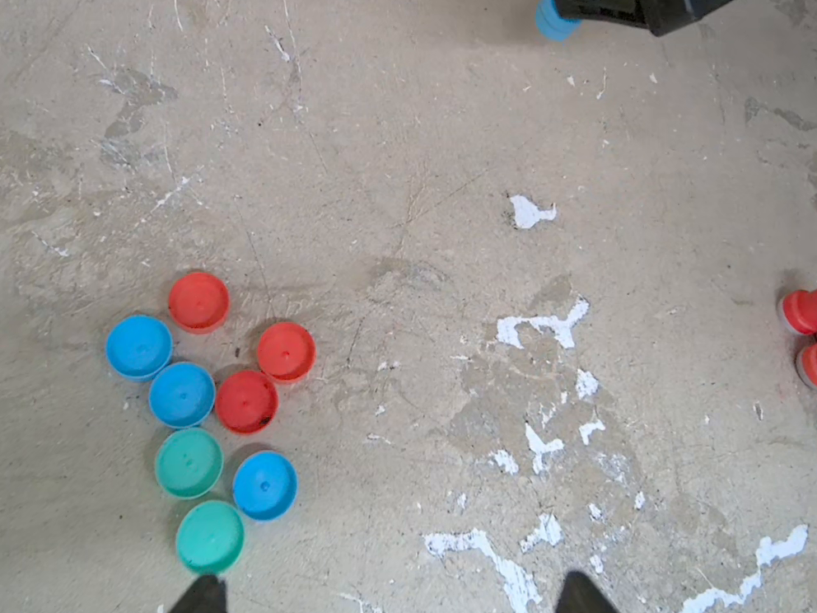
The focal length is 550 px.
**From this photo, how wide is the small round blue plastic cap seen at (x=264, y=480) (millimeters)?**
26mm

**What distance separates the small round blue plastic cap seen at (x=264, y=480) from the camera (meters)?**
It's about 0.232m away.

